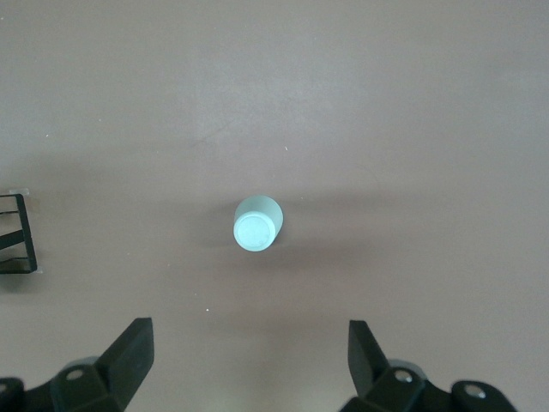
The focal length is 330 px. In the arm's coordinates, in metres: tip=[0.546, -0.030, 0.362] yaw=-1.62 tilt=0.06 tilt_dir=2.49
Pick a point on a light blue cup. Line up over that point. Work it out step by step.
Light blue cup: at (258, 215)
Where the gripper would land: (273, 214)
Gap right in the image ≈ -0.020 m
Gap up in the image ≈ 0.004 m
Image right, in the arm's axes = (cos(yaw), sin(yaw)) = (cos(-1.62), sin(-1.62)) = (-0.049, -0.999)
Image up, in the arm's axes = (-sin(yaw), cos(yaw)) = (0.999, -0.049)
Move = gap right * image right + gap up * image up = -0.020 * (-0.049, -0.999) + 0.004 * (0.999, -0.049) = (0.005, 0.020) m
Goal = tip + move = (0.546, -0.030) + (0.005, 0.020) = (0.551, -0.010) m
Distance to move = sqrt(0.005^2 + 0.020^2) = 0.021 m
Lined up before the move (within 0.02 m)? 0.021 >= 0.02, so no
